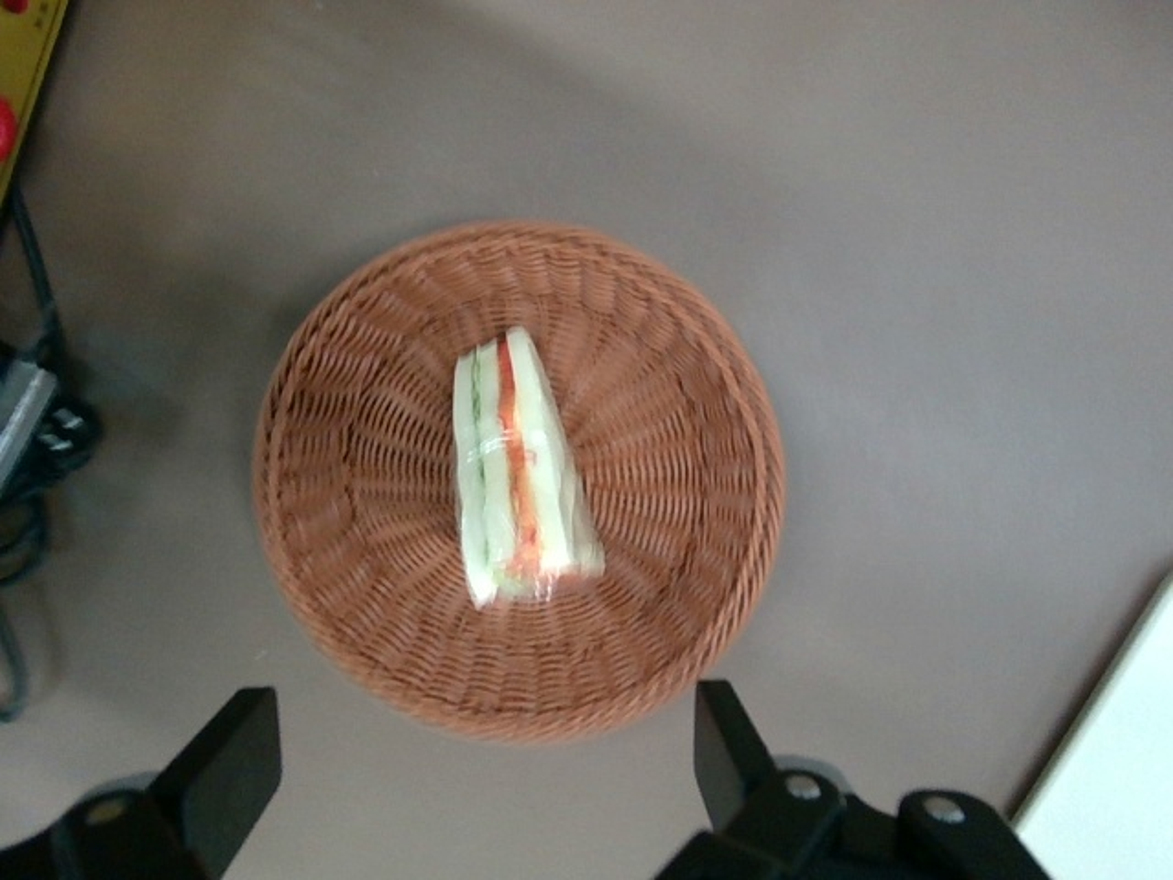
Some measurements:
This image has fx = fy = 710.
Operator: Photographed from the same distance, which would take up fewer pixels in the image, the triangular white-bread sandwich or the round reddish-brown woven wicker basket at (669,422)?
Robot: the triangular white-bread sandwich
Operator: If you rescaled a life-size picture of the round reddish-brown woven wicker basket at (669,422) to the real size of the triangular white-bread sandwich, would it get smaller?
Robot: yes
